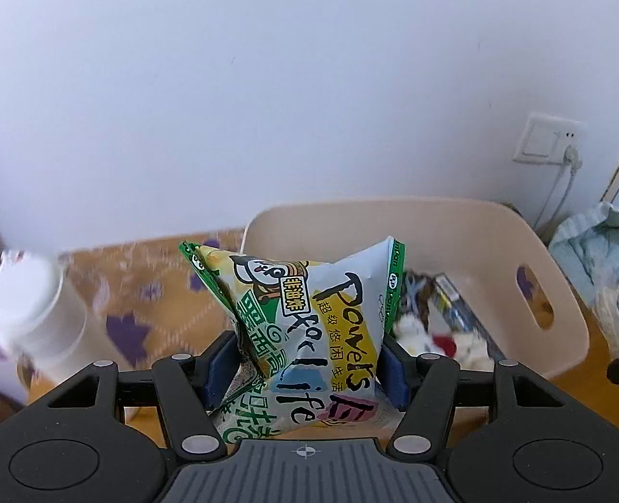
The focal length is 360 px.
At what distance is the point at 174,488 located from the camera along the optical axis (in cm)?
4.5

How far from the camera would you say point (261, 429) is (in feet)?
0.370

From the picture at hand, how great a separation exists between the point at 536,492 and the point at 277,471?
0.147 feet

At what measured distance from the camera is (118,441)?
0.178 ft

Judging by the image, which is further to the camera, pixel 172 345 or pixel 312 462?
pixel 172 345

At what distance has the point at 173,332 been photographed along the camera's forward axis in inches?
13.18

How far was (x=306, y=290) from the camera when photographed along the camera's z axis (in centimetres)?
12.3

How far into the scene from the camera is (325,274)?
0.410 feet

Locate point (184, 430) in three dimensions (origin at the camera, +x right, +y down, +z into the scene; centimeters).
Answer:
(-2.6, 3.6, 6.3)

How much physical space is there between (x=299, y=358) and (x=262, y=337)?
1.4 centimetres

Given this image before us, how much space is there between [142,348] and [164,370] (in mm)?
261

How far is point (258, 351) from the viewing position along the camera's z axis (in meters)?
0.118

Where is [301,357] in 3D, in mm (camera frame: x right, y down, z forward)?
(-3, 36, 117)

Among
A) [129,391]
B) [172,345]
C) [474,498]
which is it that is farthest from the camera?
[172,345]

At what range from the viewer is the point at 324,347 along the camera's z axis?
0.117m

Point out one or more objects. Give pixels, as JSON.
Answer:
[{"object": "white bottle", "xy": [39, 324]}, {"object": "wall socket", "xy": [549, 142]}, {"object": "beige bin", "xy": [563, 324]}]

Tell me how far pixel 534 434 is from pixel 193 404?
7.4 centimetres
